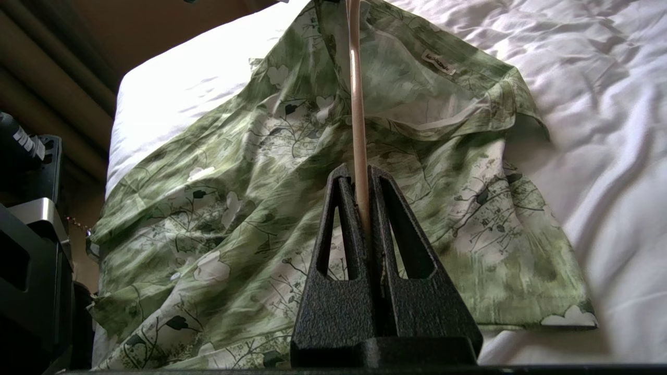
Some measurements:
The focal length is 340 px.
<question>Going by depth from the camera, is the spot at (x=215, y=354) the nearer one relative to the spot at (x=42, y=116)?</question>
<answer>yes</answer>
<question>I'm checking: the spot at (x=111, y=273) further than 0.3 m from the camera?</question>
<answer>yes</answer>
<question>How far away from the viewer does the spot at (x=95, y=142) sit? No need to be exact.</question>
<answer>about 1.41 m</answer>
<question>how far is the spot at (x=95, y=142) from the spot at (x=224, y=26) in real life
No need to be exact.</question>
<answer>about 0.97 m</answer>
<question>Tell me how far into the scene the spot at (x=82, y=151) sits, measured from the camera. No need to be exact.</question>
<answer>about 1.38 m</answer>
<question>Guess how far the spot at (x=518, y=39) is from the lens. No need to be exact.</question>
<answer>about 0.52 m</answer>
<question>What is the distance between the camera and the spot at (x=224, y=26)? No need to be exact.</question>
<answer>about 0.82 m</answer>
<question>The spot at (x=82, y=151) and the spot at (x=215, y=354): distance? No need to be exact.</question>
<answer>about 1.43 m</answer>
